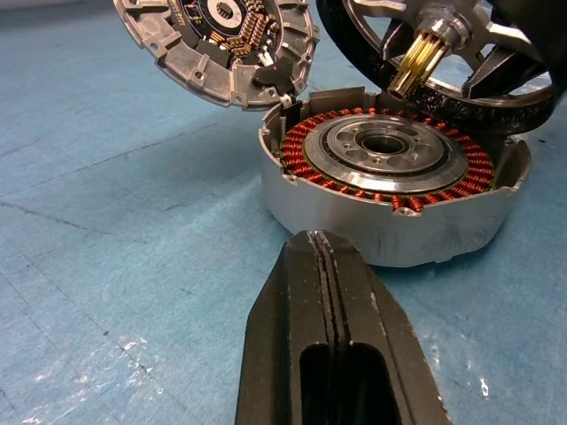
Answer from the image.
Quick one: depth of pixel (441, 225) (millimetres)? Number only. 101
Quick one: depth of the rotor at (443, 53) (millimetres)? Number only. 126
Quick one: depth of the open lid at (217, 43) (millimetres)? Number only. 147
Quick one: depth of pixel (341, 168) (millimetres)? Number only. 123
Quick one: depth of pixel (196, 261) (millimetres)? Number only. 124
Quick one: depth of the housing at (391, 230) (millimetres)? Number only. 101
